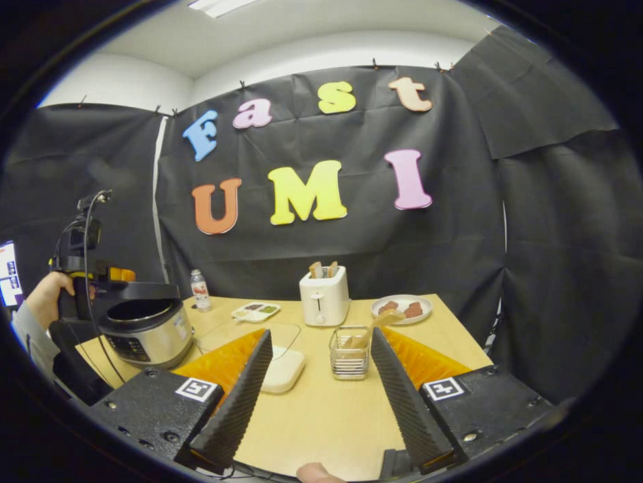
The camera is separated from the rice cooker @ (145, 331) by 0.32m.
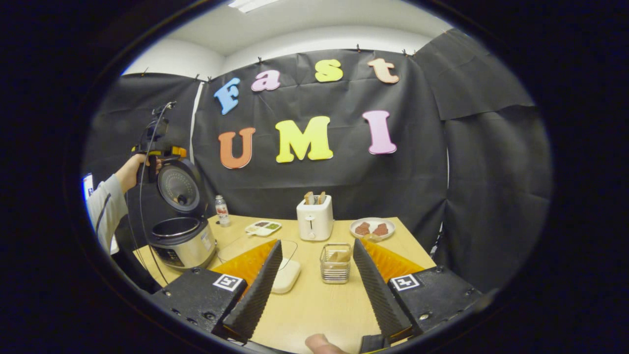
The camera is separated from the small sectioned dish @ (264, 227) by 0.74m.
